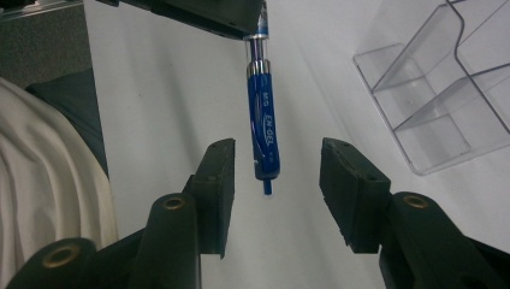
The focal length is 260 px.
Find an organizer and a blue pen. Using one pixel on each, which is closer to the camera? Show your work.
Organizer: pixel (432, 55), depth ≈ 16.5 cm
Blue pen: pixel (266, 155), depth ≈ 12.4 cm
Compare the depths: 12.4 < 16.5
Closer: blue pen
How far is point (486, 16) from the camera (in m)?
0.185
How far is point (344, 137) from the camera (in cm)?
22.6
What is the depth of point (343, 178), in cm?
8.2
